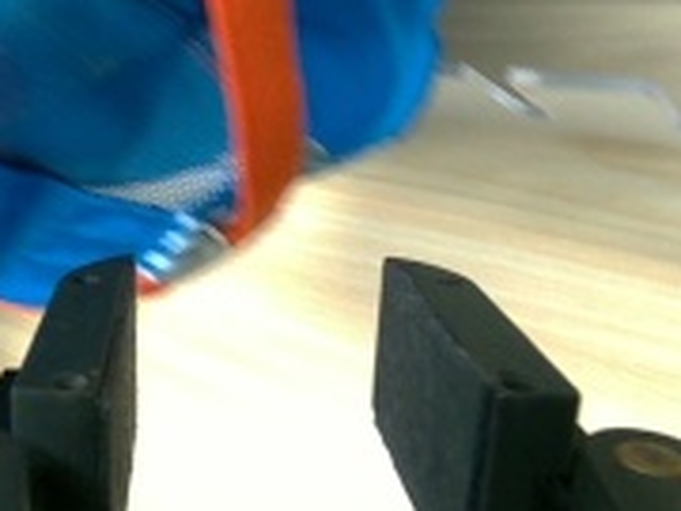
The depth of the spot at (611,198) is 24 cm.
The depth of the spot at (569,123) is 25 cm.
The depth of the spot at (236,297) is 31 cm.
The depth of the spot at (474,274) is 26 cm.
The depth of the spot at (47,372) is 7 cm.
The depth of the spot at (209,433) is 32 cm.
